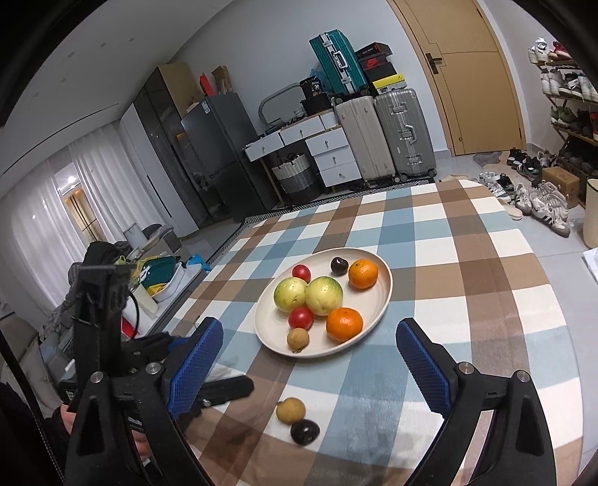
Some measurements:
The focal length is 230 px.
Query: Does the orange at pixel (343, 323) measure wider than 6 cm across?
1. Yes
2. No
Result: 2. No
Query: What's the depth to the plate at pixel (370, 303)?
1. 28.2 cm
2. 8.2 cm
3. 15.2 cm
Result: 1. 28.2 cm
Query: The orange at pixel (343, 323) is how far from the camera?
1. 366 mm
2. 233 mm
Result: 2. 233 mm
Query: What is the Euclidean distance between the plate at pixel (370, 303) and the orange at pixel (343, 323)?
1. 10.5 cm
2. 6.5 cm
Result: 2. 6.5 cm
